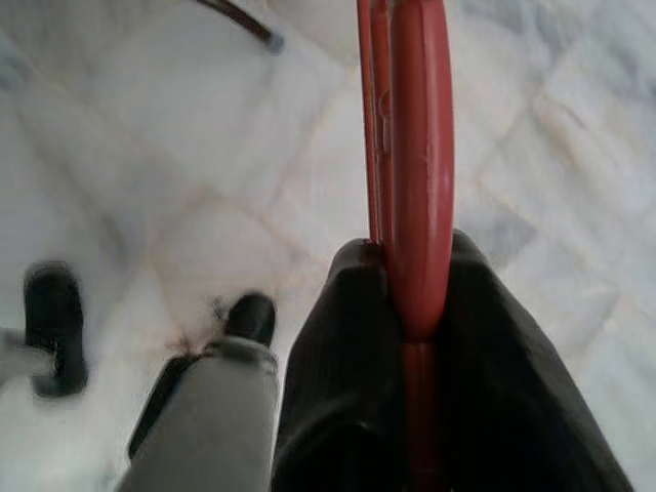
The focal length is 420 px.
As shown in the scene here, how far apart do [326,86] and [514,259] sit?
16.49 inches

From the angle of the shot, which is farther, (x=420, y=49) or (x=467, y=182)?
(x=467, y=182)

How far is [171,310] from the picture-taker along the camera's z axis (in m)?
0.612

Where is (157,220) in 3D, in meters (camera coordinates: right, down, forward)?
(-0.251, -0.030, 0.615)

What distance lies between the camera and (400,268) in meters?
0.063

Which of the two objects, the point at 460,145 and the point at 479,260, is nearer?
the point at 479,260

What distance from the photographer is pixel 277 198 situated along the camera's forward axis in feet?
2.097

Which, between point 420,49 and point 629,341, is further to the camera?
point 629,341

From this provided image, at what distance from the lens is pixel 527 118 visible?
708 mm

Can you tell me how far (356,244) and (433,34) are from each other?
39mm

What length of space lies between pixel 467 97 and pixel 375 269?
706 mm

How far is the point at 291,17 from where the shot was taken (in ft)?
2.150

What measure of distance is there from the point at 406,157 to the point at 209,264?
592 mm

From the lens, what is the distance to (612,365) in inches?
27.86

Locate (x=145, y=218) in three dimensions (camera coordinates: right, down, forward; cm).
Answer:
(-26.8, -3.3, 61.4)

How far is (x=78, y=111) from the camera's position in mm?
610

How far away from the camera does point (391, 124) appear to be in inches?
2.53

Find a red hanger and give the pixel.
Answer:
[419, 153]
